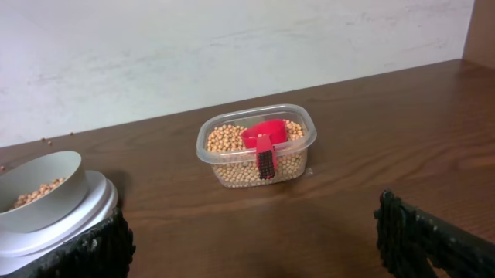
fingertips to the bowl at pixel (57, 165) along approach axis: 24 cm
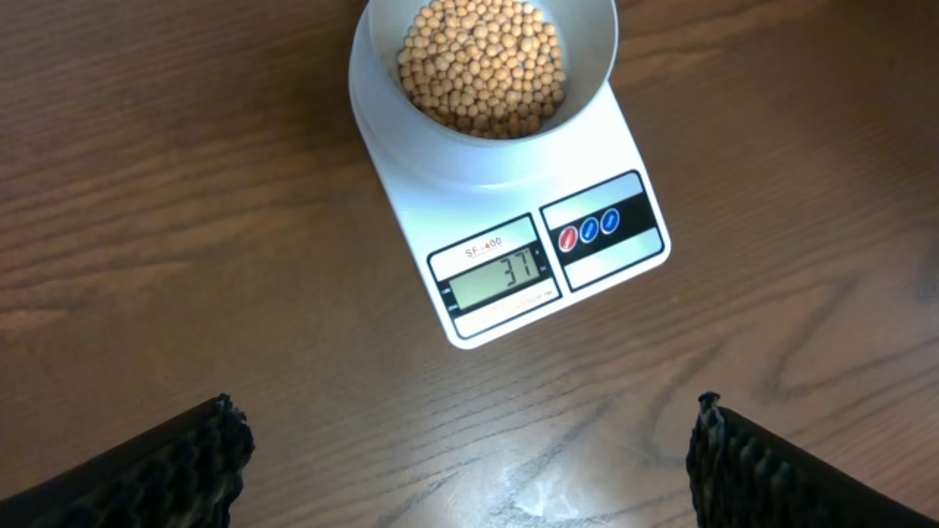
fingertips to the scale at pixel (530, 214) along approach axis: 20 cm
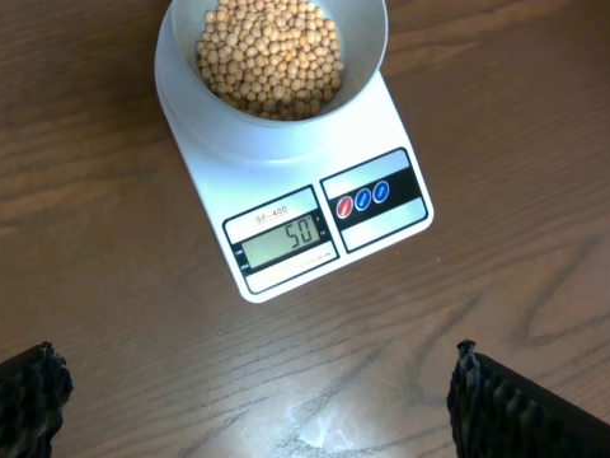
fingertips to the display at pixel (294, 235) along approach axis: 18 cm
